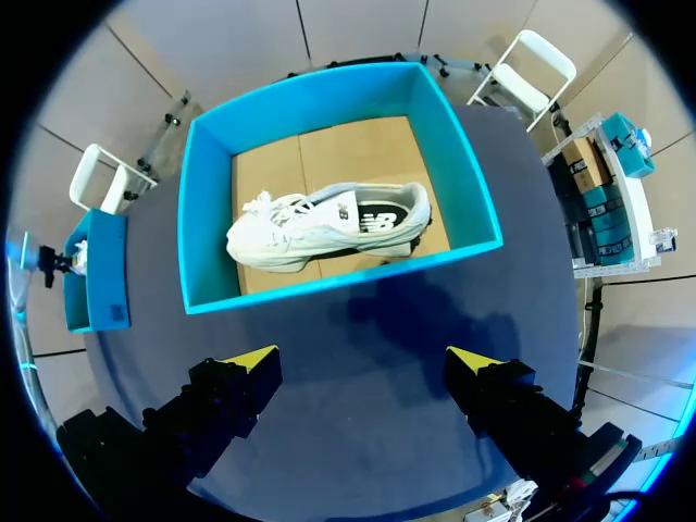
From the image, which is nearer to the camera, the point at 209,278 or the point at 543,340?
the point at 209,278

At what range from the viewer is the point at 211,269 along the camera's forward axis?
274 mm

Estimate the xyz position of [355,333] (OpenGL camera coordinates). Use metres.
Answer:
(-0.013, -0.102, -0.344)

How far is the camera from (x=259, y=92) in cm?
23.6

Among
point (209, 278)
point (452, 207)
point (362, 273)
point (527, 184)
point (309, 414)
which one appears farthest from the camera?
point (527, 184)

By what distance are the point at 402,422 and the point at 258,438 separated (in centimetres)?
28.7

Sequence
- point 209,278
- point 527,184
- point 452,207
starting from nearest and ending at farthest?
point 209,278 → point 452,207 → point 527,184

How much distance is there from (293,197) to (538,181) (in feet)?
1.625

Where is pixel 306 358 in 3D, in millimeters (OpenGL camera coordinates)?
(-92, -146, -341)

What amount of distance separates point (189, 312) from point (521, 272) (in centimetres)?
51.8

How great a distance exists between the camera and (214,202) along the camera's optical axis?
302mm

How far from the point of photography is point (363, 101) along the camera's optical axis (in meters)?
0.316

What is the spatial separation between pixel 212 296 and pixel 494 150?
564 millimetres

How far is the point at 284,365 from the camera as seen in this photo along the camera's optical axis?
340mm

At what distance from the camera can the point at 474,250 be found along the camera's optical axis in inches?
8.42

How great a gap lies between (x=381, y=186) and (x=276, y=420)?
42.4 centimetres

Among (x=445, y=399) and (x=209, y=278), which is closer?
(x=209, y=278)

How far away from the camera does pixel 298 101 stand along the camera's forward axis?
0.925ft

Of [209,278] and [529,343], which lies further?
[529,343]

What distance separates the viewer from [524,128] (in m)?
0.381

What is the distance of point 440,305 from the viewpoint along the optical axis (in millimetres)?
347

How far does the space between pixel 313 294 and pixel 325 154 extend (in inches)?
9.42

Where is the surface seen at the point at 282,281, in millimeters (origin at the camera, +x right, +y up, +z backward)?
(-128, -21, -347)
